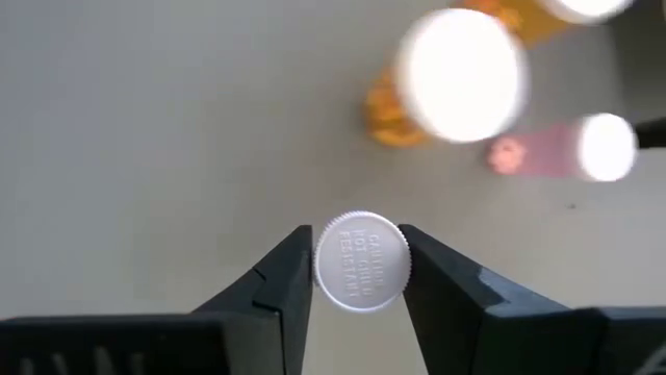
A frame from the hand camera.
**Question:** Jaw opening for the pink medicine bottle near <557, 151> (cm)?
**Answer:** 2.2 cm

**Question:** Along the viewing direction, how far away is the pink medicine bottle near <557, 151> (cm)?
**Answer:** 14.2 cm

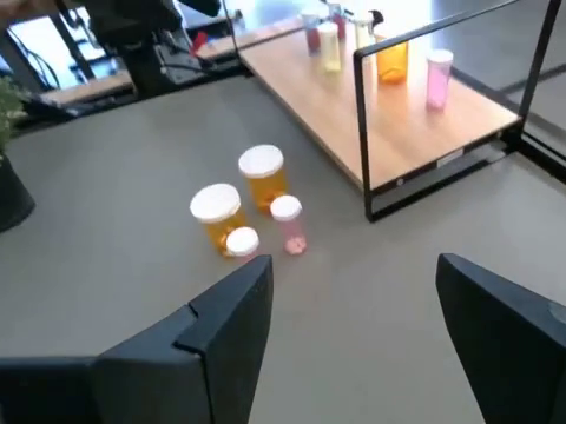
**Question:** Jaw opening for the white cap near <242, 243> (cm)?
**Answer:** 2.6 cm

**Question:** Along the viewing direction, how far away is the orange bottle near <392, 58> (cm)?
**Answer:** 47.7 cm

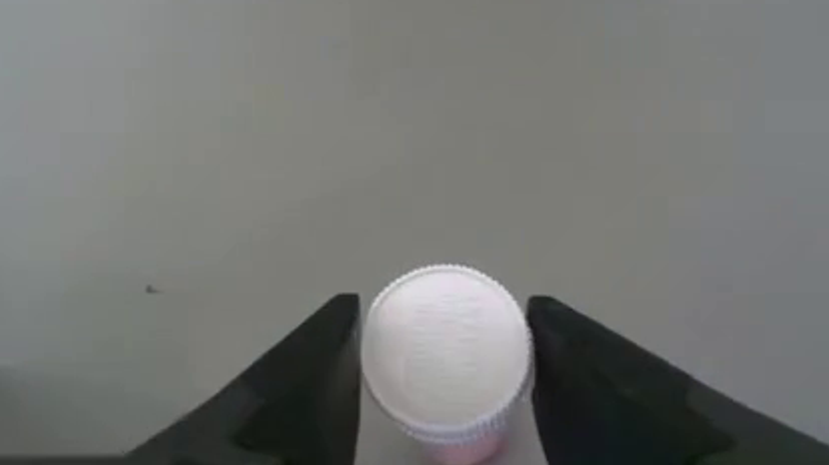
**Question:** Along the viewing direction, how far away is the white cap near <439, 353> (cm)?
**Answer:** 10.0 cm

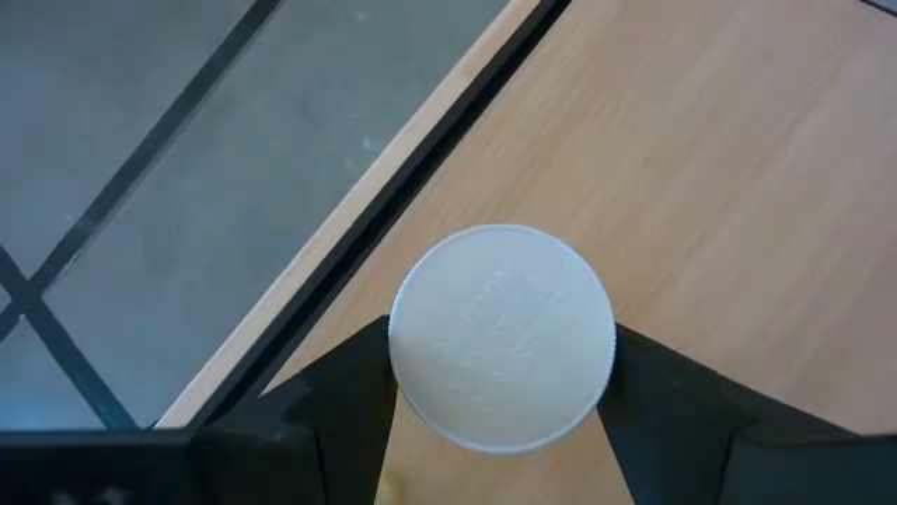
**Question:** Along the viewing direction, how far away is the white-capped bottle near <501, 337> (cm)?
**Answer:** 8.4 cm

